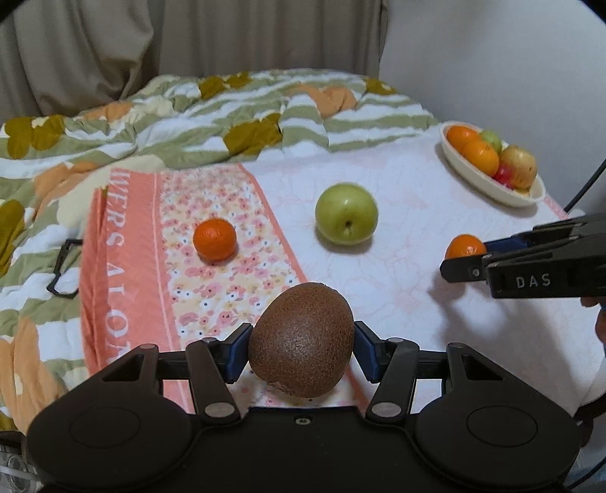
> how wide the brown kiwi is? Round it. Tell me briefly.
Edge to edge, the brown kiwi spans 5 cm.
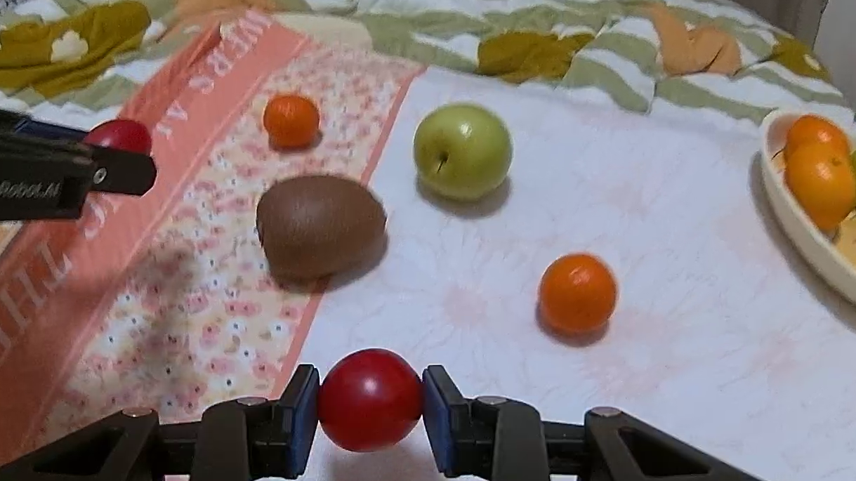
> how wide the apple located at 463,146 is? Round it. Tell me briefly.
Edge to edge, the apple located at 463,146 spans 5 cm.
